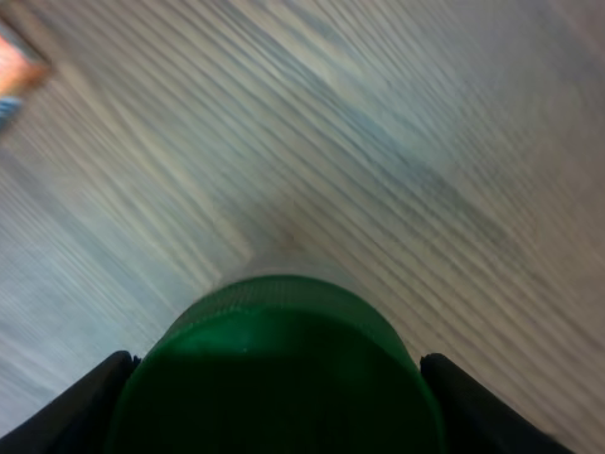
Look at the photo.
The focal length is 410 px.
> Determine whether point (245, 232) is located at a distance greater than 50cm from the camera.
No
> Given 20cm, is point (492, 217) nearer the camera than that?
No
> Guess how far point (293, 358) is from the lens.
6.9cm
> From the camera, how far is point (527, 40)?
23.3cm
